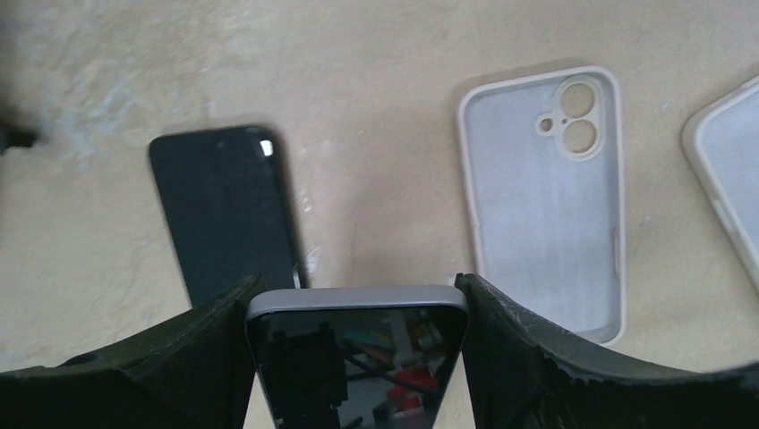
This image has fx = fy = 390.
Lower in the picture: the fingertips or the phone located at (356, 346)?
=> the phone located at (356, 346)
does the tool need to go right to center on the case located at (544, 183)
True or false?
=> true
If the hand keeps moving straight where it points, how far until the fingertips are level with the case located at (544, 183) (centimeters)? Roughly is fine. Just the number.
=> 7
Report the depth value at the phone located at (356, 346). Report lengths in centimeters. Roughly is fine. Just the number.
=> 12
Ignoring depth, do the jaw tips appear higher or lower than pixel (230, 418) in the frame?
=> higher
